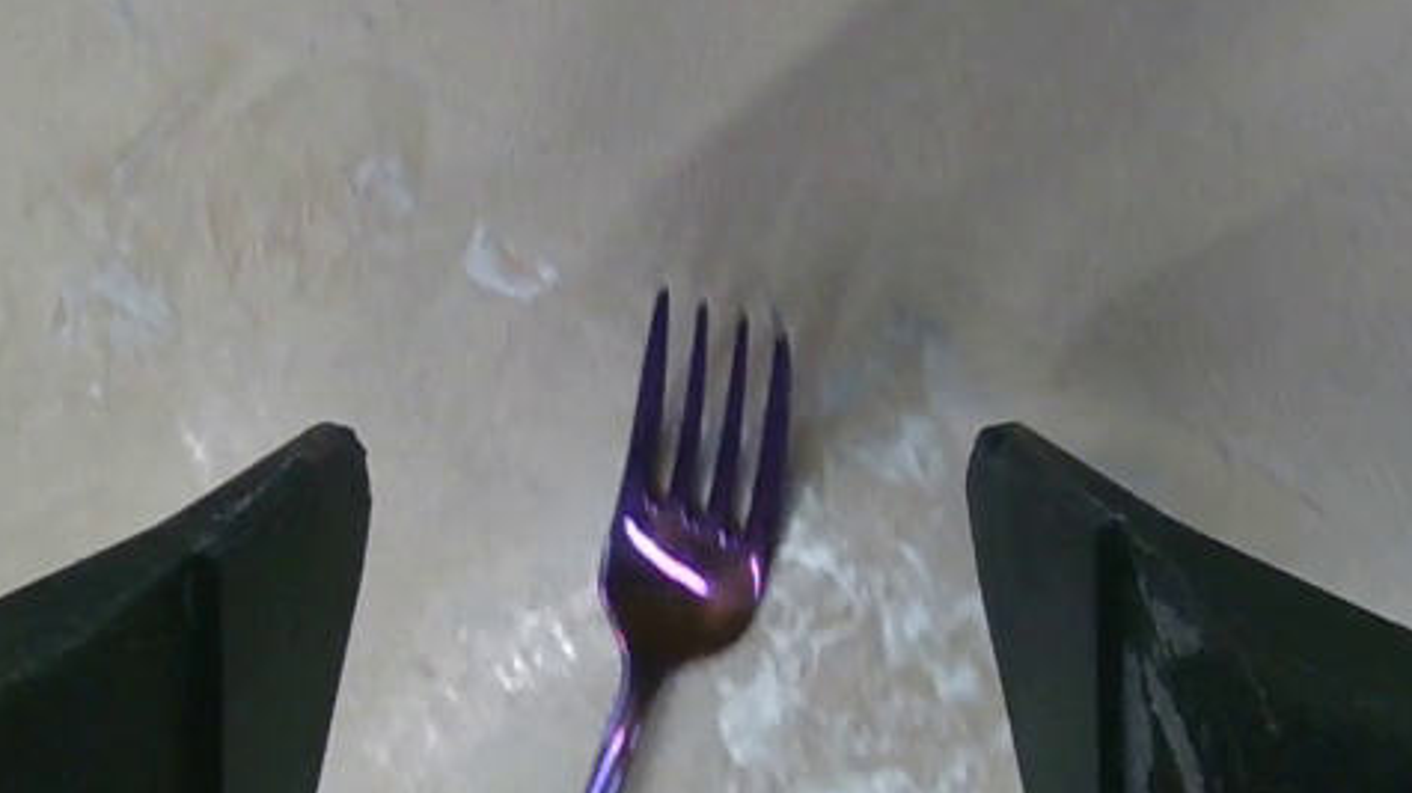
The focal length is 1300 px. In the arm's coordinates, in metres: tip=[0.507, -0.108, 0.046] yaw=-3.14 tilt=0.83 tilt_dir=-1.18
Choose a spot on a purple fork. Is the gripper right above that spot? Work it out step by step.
Purple fork: at (688, 556)
Spot straight below the gripper: (755, 398)
Gap right in the picture ≈ -0.010 m
Gap up in the picture ≈ -0.024 m
Picture right, in the arm's axes = (cos(yaw), sin(yaw)) = (cos(-3.14), sin(-3.14)) = (-1.000, -0.002)
Picture up, in the arm's axes = (-sin(yaw), cos(yaw)) = (0.002, -1.000)
Move = gap right × picture right + gap up × picture up = -0.010 × (-1.000, -0.002) + (-0.024) × (0.002, -1.000) = (0.010, 0.024) m
New position = tip + move = (0.507, -0.108) + (0.010, 0.024) = (0.517, -0.084) m
Length of the move = √(0.010² + 0.024²) = 0.026 m
Lined up (within 0.02 m)? 0.026 ≥ 0.02, so no
